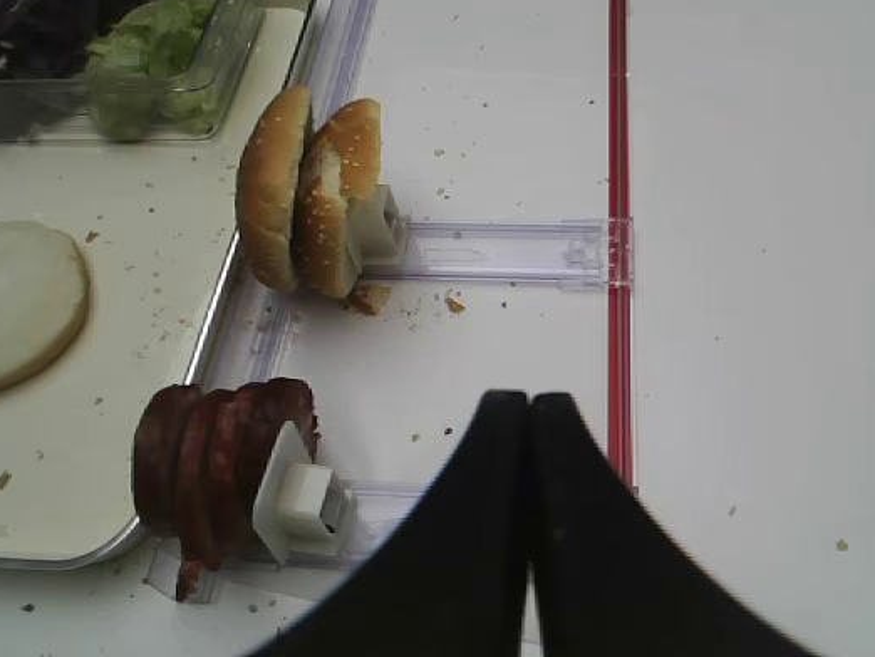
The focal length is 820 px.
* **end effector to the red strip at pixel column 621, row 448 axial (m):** 0.175
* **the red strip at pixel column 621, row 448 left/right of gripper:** right
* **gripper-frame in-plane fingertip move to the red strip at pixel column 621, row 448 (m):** right by 0.039 / down by 0.140
